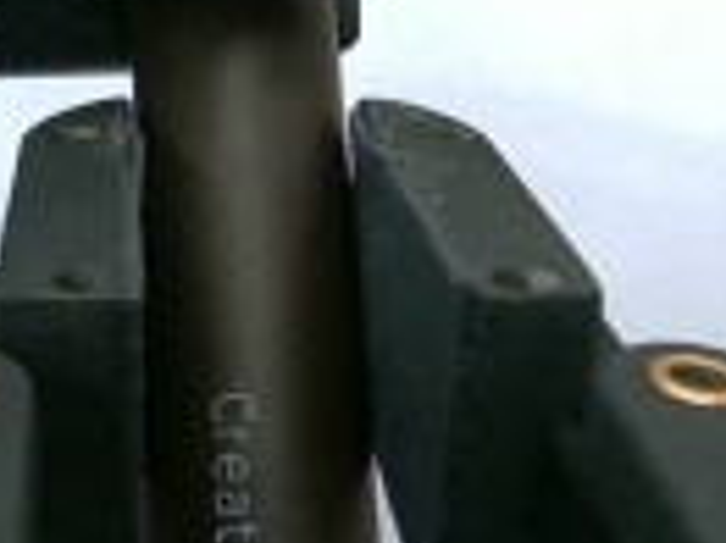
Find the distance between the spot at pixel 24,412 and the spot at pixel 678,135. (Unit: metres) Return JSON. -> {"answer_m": 0.234}
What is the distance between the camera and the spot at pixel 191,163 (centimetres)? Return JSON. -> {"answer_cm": 9.6}
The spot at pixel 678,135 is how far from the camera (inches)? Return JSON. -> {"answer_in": 11.1}
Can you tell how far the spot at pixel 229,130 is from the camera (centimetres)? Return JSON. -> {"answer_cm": 9.6}
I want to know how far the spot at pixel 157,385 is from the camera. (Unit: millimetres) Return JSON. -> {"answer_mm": 91}
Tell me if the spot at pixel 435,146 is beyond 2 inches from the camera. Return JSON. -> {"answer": true}
